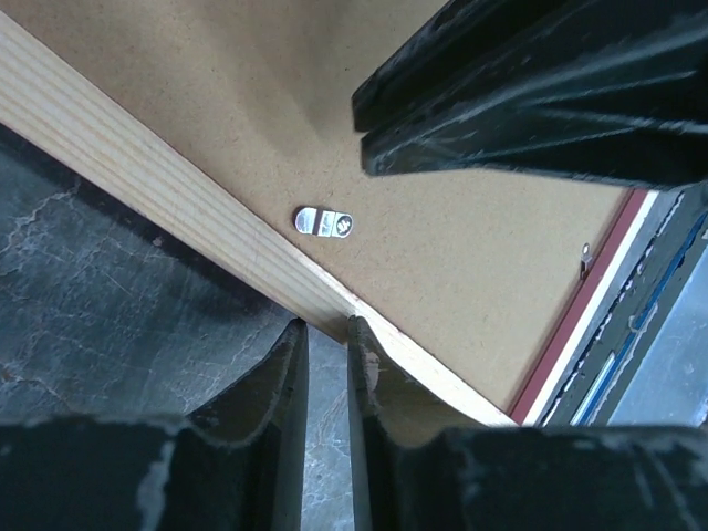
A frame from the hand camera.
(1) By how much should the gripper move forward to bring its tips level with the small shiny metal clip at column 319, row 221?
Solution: 20 millimeters
